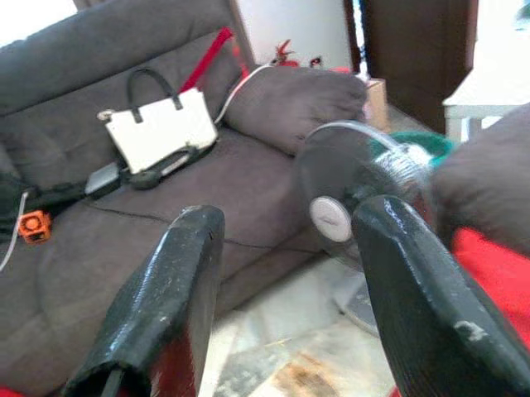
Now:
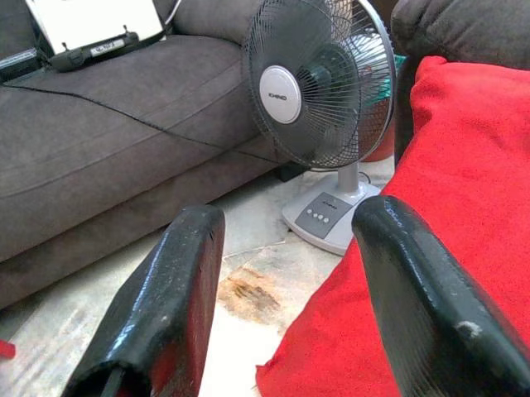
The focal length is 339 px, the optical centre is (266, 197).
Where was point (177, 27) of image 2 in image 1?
[226, 123]
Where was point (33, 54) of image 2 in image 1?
[116, 175]
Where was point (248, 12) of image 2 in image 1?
[294, 130]
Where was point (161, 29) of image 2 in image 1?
[214, 135]
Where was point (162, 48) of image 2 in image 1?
[219, 159]
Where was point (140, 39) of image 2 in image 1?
[199, 150]
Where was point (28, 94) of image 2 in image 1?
[116, 217]
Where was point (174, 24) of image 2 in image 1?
[223, 121]
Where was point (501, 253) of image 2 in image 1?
out of view
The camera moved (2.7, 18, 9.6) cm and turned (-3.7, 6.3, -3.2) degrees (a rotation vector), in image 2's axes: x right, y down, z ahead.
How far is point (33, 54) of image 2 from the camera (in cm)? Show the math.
In image 1: (116, 175)
Lens distortion: small
Without the rotation = (116, 175) rotated by (3.7, -6.3, 3.2) degrees = (70, 141)
Parallax in y = 141 − 54 = 87 px
Pixels from centre = 141 − 197 = -56 px
Depth = (focal length × move down − pixels from centre × move ahead) ÷ parallax = (339 × 18 − (-56) × 9.6) ÷ 87 = (6102 − (-537.6)) ÷ 87 = 6639.6 ÷ 87 = 76.3 cm
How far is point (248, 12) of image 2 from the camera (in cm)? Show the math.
In image 1: (294, 130)
Lens distortion: small
Without the rotation = (294, 130) rotated by (3.7, -6.3, 3.2) degrees = (261, 108)
Parallax in y = 108 − 12 = 96 px
Pixels from centre = 108 − 197 = -89 px
Depth = (focal length × move down − pixels from centre × move ahead) ÷ parallax = (339 × 18 − (-89) × 9.6) ÷ 96 = (6102 − (-854.4)) ÷ 96 = 6956.4 ÷ 96 = 72.5 cm
